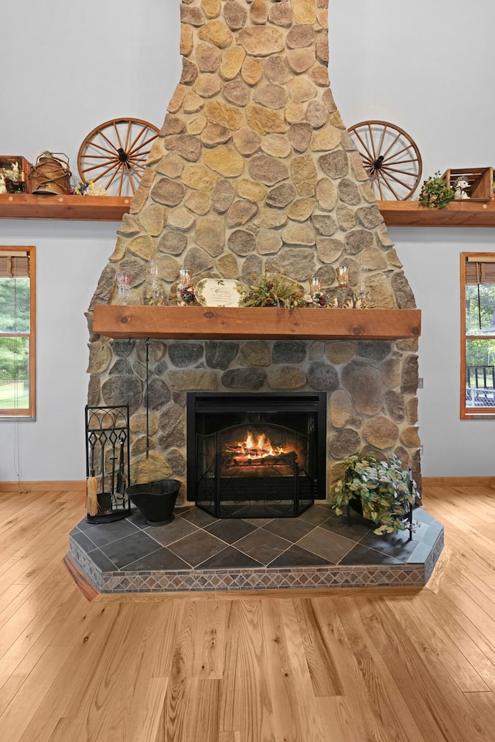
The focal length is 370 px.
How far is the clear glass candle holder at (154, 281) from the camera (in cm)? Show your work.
Edges: (153, 261), (153, 306)
Real size ≈ 27.6 cm
Size in the image = 306 − 261 = 45 px
Distance from the camera = focal length × real size ÷ size in the image = 370 × 27.6 ÷ 45 = 226.9 cm
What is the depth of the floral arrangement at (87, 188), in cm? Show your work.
Edges: (70, 192), (106, 192)
Real size ≈ 28.2 cm
Size in the image = 106 − 70 = 36 px
Distance from the camera = focal length × real size ÷ size in the image = 370 × 28.2 ÷ 36 = 289.8 cm
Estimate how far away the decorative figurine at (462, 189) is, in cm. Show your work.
Edges: (461, 175), (461, 200)
Real size ≈ 20.0 cm
Size in the image = 200 − 175 = 25 px
Distance from the camera = focal length × real size ÷ size in the image = 370 × 20.0 ÷ 25 = 296.0 cm
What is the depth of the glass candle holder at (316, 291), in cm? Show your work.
Edges: (314, 276), (316, 305)
Real size ≈ 18.4 cm
Size in the image = √((316 − 314)² + (305 − 276)²) = 29 px
Distance from the camera = focal length × real size ÷ size in the image = 370 × 18.4 ÷ 29 = 234.8 cm
